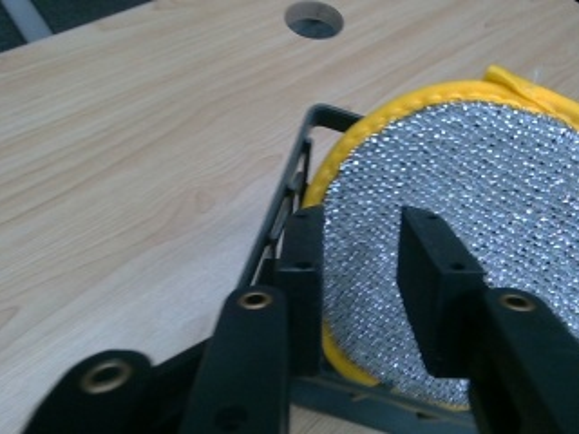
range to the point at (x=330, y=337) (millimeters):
126
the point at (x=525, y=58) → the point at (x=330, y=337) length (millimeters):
323
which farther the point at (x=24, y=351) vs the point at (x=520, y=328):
point at (x=24, y=351)
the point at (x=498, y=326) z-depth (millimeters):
61
